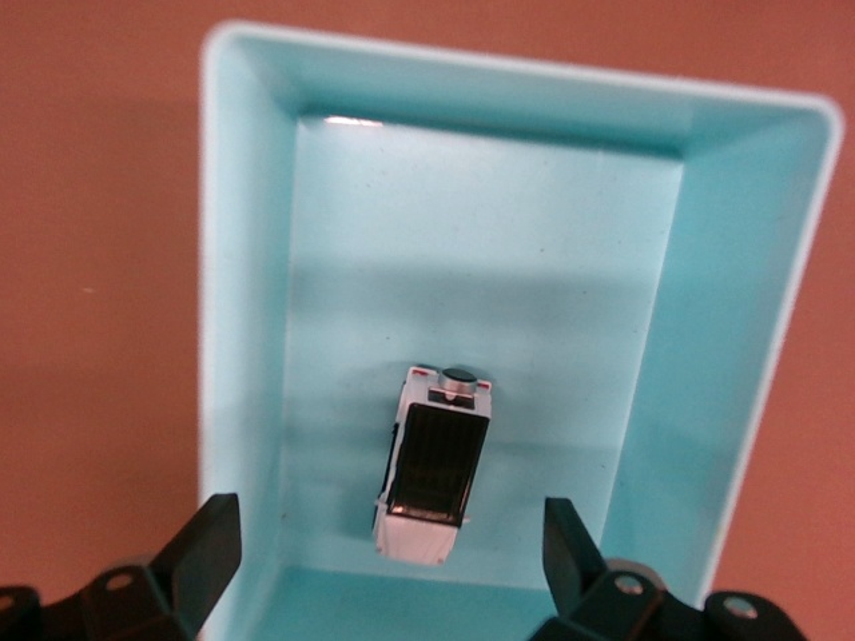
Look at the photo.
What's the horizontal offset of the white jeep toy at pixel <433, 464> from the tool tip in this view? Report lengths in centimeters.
1.3 cm right
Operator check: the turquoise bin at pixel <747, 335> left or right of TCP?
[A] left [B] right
[B] right
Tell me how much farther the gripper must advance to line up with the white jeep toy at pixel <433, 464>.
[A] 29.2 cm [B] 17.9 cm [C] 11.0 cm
[C] 11.0 cm
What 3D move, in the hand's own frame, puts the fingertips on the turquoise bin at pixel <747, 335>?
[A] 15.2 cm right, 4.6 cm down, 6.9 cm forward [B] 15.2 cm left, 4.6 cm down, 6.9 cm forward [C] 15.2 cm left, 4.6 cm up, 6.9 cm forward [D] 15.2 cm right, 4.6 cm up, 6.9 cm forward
[D] 15.2 cm right, 4.6 cm up, 6.9 cm forward
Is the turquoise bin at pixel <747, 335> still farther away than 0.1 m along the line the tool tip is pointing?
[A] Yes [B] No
[B] No
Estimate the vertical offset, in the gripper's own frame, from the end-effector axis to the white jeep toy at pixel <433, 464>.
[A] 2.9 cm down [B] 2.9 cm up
[A] 2.9 cm down
